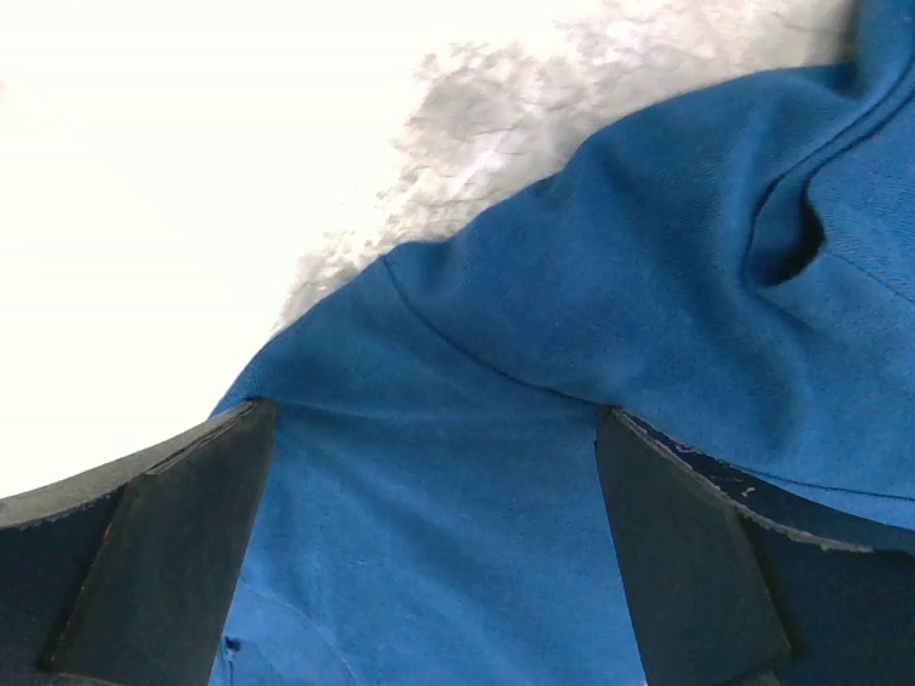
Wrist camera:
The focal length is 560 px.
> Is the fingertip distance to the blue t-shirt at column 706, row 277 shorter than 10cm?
yes
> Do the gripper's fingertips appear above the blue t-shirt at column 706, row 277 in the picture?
no
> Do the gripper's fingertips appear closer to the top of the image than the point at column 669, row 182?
no
